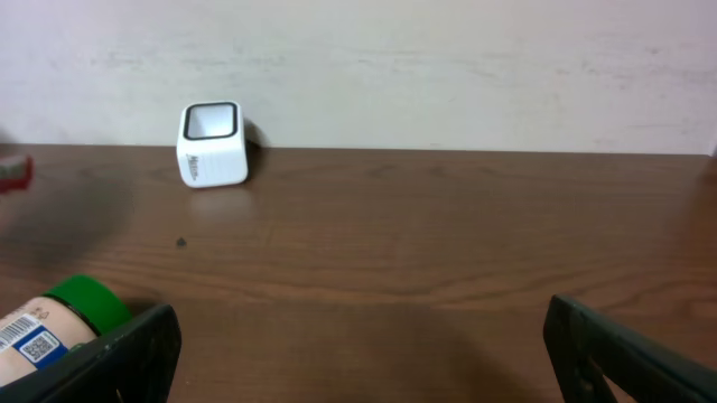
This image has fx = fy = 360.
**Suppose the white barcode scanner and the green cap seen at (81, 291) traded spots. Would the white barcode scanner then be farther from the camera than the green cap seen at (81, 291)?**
No.

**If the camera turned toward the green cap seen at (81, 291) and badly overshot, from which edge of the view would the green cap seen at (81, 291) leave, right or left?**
Right.

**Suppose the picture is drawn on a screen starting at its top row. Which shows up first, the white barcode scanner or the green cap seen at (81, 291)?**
The white barcode scanner.

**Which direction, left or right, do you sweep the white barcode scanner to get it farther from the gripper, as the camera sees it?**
Left.

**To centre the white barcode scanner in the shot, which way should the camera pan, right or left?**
Left.

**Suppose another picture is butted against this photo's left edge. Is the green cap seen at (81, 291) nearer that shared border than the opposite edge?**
Yes.

